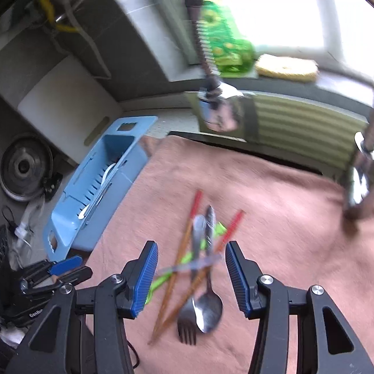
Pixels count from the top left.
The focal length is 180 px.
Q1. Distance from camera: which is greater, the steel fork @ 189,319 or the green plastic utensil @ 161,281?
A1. the green plastic utensil

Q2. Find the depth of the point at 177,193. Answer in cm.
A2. 28.0 centimeters

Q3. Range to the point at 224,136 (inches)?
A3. 13.7 inches

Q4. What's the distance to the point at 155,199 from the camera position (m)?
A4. 0.294 meters

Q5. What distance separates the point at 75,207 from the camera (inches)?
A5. 16.0 inches

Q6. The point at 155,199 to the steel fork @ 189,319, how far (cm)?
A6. 19.3 centimeters

